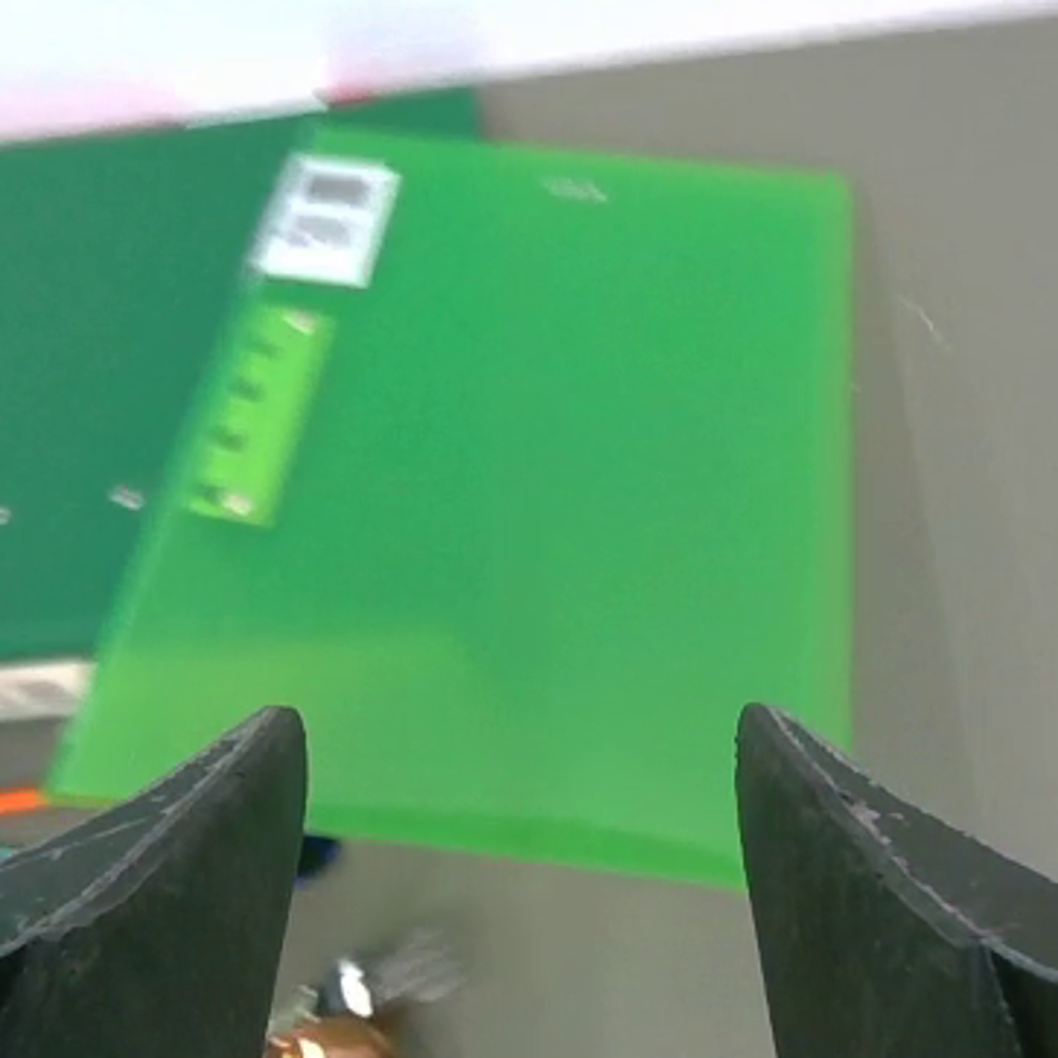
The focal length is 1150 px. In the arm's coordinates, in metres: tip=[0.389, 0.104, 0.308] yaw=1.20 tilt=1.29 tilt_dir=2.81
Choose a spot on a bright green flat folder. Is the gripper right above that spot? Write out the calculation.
Bright green flat folder: at (549, 505)
Where the gripper would land: (624, 948)
Error right in the image ≈ -0.019 m
Error up in the image ≈ 0.143 m
Image right, in the arm's axes = (cos(yaw), sin(yaw)) = (cos(1.20), sin(1.20)) = (0.362, 0.932)
Image up, in the arm's axes = (-sin(yaw), cos(yaw)) = (-0.932, 0.362)
Move = error right · image right + error up · image up = -0.019 · (0.362, 0.932) + 0.143 · (-0.932, 0.362) = (-0.140, 0.034) m
New position = tip + move = (0.389, 0.104) + (-0.140, 0.034) = (0.249, 0.138) m
Distance to move = √((-0.140)² + 0.034²) = 0.144 m
Lined up (within 0.02 m)? 0.144 ≥ 0.02, so no
